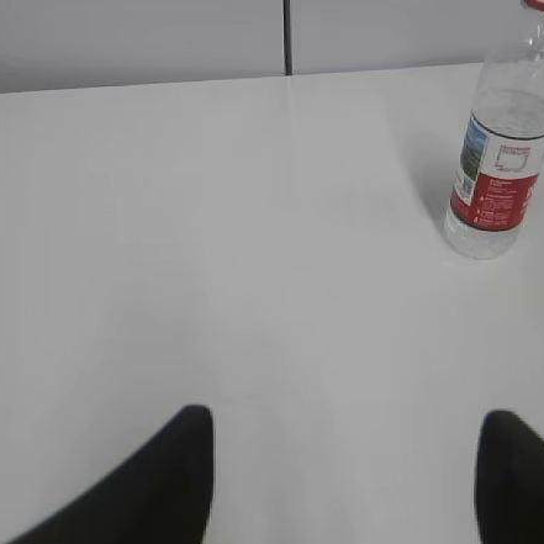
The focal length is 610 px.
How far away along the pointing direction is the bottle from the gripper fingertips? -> Roughly 32.1cm.
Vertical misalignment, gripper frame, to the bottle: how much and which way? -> Estimate: 4.7cm up.
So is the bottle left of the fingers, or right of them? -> I'd say right.
